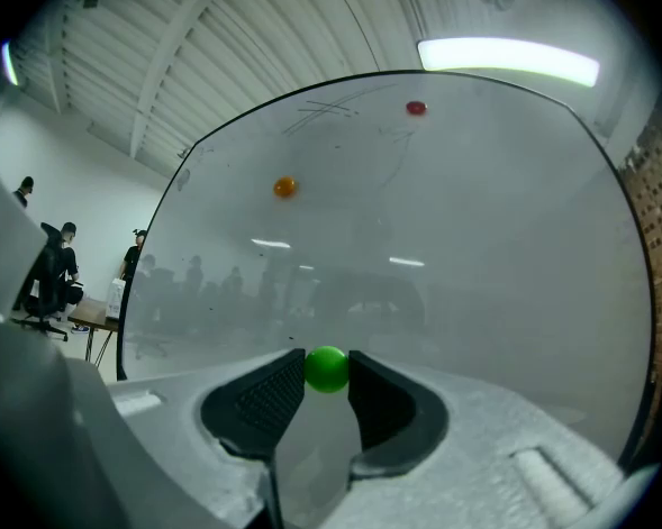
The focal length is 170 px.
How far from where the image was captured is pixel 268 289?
0.532ft

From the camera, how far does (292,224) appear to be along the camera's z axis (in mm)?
176

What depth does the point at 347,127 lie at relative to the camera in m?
0.199

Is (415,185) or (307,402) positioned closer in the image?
(307,402)

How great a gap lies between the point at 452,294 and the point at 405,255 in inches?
1.84

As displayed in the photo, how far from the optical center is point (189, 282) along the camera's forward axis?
0.710 ft

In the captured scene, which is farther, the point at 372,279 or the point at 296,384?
the point at 372,279

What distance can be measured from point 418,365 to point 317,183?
19.8 cm

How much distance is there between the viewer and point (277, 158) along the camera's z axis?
227 millimetres

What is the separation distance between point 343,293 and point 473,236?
0.386 feet

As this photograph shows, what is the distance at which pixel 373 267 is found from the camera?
135 mm

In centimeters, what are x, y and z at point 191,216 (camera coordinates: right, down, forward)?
(-28.0, -9.8, 27.8)

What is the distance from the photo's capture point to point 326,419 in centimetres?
10.9

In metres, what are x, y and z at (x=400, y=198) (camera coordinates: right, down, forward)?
(0.064, -0.061, 0.144)

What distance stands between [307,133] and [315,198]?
5.61 inches

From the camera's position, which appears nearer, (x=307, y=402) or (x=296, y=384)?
(x=296, y=384)

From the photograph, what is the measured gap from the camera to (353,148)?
181mm

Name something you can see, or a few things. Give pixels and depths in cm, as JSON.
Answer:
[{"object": "small green magnet", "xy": [326, 368], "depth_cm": 9.7}, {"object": "orange magnet", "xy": [286, 187], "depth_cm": 19.0}]
